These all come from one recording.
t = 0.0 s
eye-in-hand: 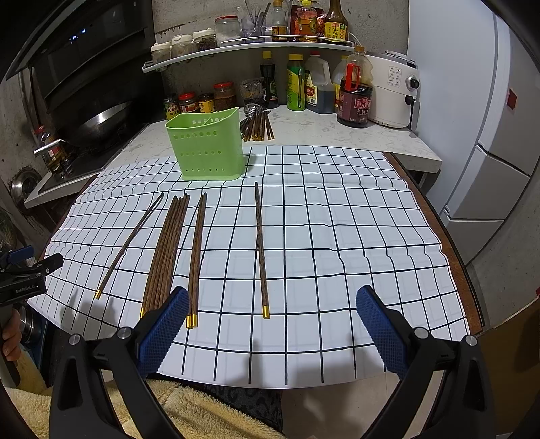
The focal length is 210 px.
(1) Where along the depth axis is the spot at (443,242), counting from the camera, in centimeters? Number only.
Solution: 28.7
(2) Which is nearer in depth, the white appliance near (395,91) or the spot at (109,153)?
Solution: white appliance near (395,91)
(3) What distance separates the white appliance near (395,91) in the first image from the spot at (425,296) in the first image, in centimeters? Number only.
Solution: 67.7
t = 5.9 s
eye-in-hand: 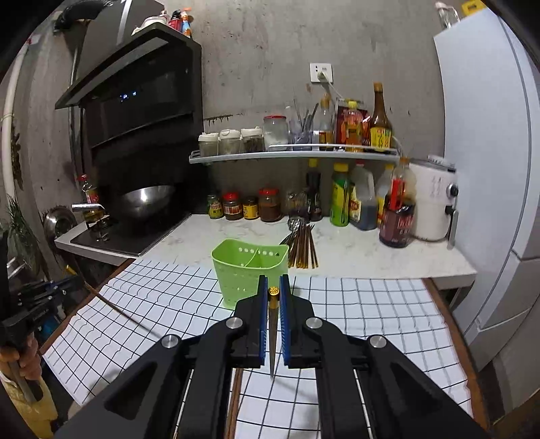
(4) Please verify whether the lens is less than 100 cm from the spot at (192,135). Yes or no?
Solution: Yes.
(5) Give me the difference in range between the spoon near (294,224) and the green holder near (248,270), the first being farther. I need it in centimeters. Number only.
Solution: 42.4
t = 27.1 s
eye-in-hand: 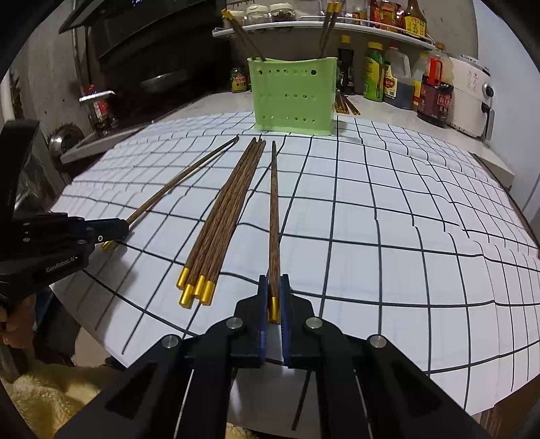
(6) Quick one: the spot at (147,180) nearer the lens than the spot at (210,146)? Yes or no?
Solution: Yes.
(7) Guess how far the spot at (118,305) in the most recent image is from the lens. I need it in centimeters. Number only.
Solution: 12.4
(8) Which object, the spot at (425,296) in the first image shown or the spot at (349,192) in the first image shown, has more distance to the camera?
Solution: spot at (349,192) in the first image shown
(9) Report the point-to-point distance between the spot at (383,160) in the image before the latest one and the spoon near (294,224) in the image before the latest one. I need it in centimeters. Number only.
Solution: 43.8
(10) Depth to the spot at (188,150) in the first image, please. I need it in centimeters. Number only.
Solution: 37.1
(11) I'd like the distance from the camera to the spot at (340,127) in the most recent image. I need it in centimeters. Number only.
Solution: 34.5
